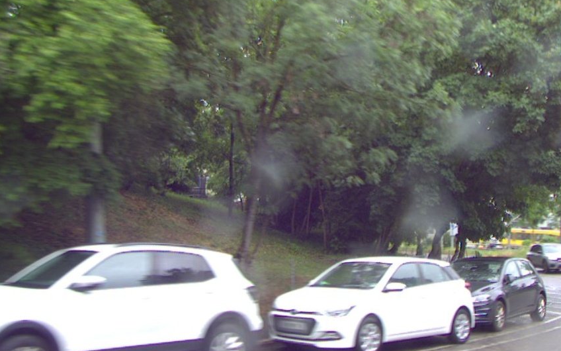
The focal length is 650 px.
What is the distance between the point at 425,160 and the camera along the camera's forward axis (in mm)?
18692

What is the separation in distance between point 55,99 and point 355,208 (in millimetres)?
24548

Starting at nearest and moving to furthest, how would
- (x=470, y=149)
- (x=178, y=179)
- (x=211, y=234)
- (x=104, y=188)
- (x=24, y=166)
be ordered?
(x=24, y=166) < (x=104, y=188) < (x=470, y=149) < (x=211, y=234) < (x=178, y=179)

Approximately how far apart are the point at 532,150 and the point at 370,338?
37.2 feet

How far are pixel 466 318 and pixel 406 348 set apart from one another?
1.97 metres

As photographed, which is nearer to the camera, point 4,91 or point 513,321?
point 4,91

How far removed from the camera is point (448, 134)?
19.0m

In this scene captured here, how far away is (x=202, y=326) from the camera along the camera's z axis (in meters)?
7.54

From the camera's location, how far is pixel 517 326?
13.2m

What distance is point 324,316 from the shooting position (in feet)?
31.0

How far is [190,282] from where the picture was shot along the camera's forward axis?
765cm

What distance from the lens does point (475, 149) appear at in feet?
61.7

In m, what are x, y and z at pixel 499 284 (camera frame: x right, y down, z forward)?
(4.56, 2.21, 13.89)

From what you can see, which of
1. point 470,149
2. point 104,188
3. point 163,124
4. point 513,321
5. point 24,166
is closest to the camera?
point 24,166

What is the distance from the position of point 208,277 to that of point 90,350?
1.79 metres

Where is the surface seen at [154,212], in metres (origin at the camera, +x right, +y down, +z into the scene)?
(-4.67, 1.32, 23.78)

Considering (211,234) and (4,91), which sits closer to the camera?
(4,91)

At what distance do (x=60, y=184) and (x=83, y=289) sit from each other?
2967mm

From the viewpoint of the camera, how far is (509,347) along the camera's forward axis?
33.5ft

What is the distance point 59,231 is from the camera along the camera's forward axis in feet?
55.1

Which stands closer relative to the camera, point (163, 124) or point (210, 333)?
point (210, 333)

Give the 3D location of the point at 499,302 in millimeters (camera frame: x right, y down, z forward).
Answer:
(4531, 2556, 13789)

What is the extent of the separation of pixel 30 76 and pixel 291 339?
5137mm
